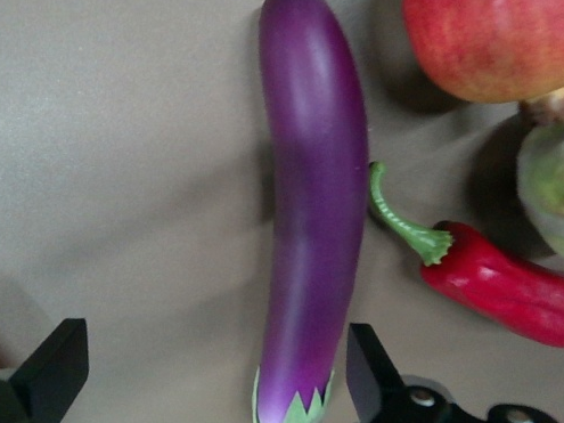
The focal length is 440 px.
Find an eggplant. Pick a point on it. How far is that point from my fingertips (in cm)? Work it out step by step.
Where the fingertips would meet: at (218, 348), depth ≈ 16.4 cm
Eggplant: at (311, 212), depth ≈ 17.8 cm
Forward = object depth − fingertip depth = 17.8 − 16.4 = 1.4 cm
Right of the fingertips ≈ 3.7 cm
Down from the fingertips ≈ -5.0 cm
Distance = √(forward² + right² + down²) = √(1.4² + 3.7² + (-5.0)²) = 6.4 cm
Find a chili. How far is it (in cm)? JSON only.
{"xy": [516, 286], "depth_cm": 18.7}
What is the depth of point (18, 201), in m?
0.218
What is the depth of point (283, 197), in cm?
18.5
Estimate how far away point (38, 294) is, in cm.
23.3
